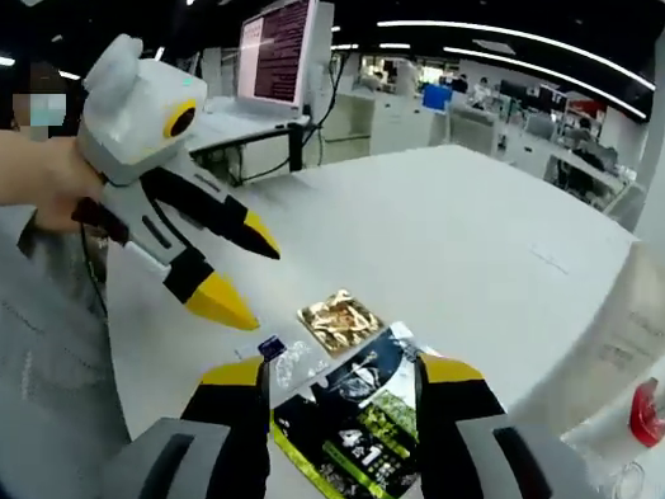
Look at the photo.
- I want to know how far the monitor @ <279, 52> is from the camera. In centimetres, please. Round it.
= 42
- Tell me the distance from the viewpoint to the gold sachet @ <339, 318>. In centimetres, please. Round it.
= 27
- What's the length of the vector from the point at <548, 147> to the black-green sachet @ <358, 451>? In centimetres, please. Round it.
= 266
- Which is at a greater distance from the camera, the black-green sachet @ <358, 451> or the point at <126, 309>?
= point at <126, 309>
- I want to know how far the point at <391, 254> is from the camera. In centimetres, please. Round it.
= 36
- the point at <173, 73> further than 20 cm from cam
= no
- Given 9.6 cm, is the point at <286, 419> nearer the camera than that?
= no
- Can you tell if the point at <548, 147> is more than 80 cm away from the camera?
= yes
